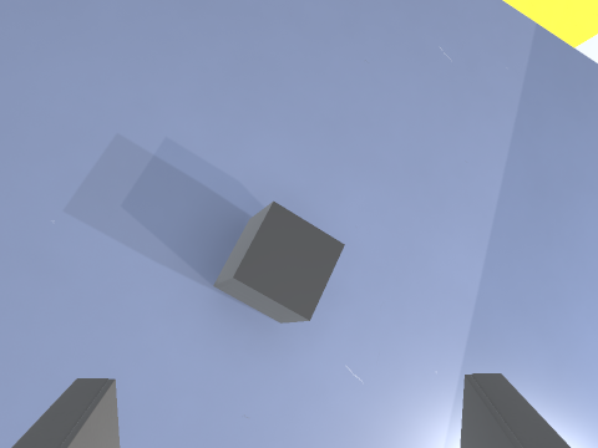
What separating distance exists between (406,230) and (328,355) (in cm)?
10.3

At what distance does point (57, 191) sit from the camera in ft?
0.972

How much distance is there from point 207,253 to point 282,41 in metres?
0.156

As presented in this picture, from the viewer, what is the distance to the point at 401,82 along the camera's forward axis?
396mm

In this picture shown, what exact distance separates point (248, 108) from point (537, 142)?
0.245m

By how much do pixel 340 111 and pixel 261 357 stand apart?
17.5cm

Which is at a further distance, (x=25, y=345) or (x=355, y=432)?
(x=355, y=432)

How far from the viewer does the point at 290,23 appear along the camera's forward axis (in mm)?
371

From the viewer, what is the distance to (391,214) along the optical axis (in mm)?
370

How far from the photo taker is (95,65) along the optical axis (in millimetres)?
317

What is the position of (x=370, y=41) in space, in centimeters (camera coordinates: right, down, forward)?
(5.3, -13.5, 39.3)

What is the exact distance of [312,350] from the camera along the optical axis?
33.0 centimetres

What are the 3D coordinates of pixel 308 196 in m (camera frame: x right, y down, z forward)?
(0.006, -0.018, 0.350)

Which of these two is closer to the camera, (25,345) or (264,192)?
(25,345)

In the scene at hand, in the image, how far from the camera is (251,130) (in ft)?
1.130

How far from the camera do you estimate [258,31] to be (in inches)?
14.20

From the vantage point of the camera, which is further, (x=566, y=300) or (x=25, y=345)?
(x=566, y=300)
